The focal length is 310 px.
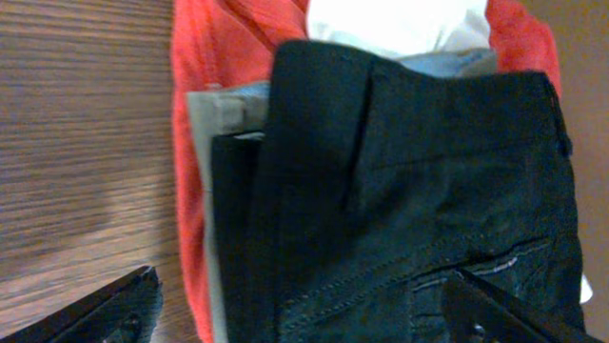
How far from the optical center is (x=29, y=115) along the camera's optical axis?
0.107 meters

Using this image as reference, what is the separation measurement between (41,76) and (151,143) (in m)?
0.042

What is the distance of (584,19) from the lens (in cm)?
28.9

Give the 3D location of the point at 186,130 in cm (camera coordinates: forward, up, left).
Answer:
(12.7, 1.7, 4.8)

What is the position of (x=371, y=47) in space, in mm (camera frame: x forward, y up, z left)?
(161, 64, -36)

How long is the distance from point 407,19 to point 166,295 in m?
0.176

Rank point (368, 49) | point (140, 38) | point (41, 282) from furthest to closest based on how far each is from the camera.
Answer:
point (368, 49)
point (140, 38)
point (41, 282)

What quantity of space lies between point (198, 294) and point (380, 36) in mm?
150

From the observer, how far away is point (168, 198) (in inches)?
5.04

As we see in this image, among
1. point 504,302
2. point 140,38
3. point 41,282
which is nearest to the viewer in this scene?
point 504,302

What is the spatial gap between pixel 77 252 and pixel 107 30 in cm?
8.6

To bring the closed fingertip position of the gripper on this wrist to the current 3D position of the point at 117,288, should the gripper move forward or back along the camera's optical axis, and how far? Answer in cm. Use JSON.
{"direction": "back", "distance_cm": 1.9}

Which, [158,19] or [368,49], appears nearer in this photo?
[158,19]

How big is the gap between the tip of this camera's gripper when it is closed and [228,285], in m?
0.031

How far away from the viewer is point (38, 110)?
0.355 feet

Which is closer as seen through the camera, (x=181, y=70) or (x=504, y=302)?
(x=504, y=302)

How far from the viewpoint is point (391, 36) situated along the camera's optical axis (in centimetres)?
16.3

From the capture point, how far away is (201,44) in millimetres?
126

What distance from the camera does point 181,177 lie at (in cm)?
12.6

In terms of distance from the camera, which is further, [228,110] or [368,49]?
[368,49]

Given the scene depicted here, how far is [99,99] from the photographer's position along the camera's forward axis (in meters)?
0.118

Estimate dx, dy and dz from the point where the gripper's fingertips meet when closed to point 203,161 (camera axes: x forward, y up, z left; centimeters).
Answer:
(2.0, 3.8, 3.6)

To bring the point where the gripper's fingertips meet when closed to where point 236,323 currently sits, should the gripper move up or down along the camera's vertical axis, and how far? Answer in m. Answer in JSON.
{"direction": "down", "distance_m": 0.021}

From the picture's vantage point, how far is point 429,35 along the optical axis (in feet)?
0.574

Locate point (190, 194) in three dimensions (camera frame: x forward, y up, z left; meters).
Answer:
(0.125, -0.010, 0.045)

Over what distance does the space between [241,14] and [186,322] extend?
13.4 centimetres

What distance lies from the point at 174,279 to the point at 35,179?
0.061m
